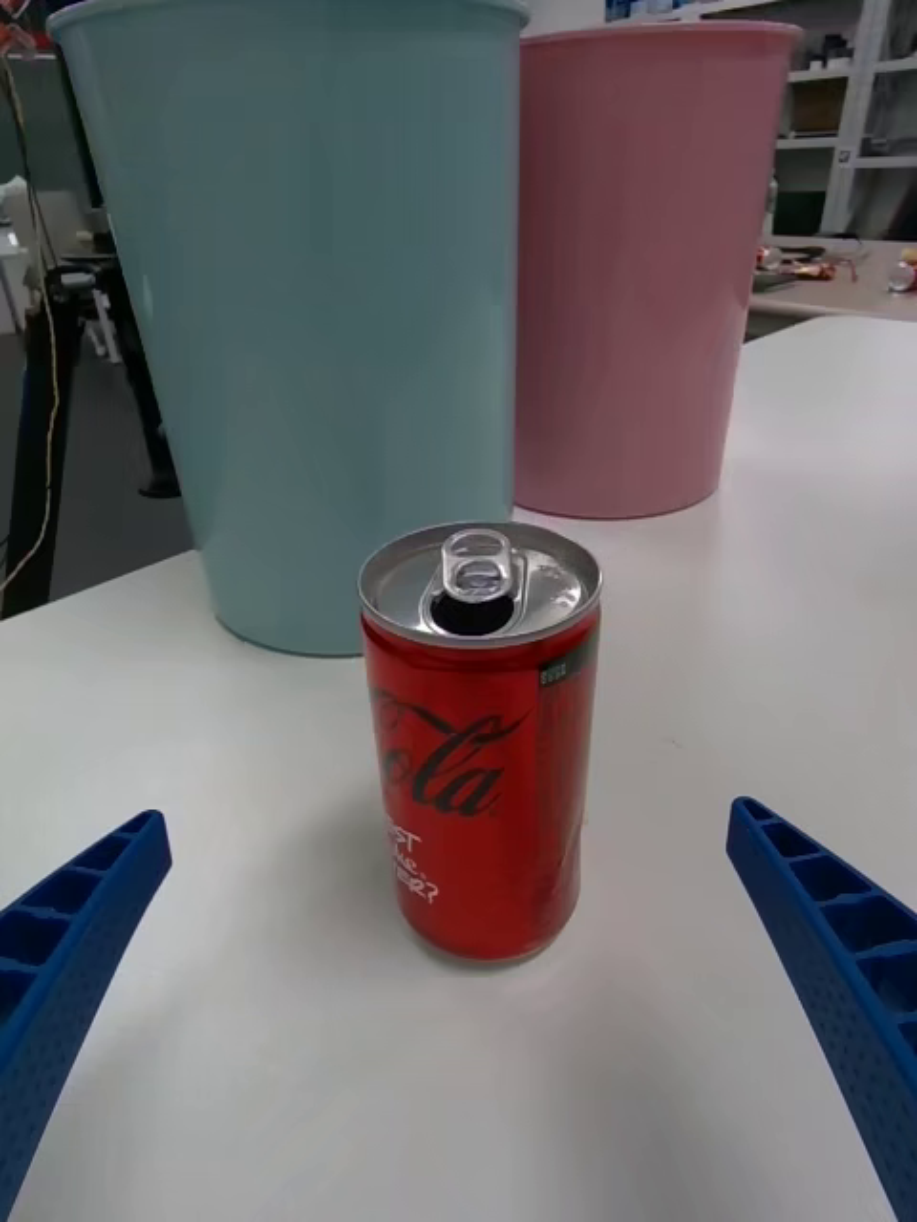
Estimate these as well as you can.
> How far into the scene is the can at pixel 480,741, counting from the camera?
The range from the camera to the can at pixel 480,741 is 0.153 metres.
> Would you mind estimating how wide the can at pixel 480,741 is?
The breadth of the can at pixel 480,741 is about 0.049 metres.
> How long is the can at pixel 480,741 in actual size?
The longest measurement of the can at pixel 480,741 is around 0.111 metres.
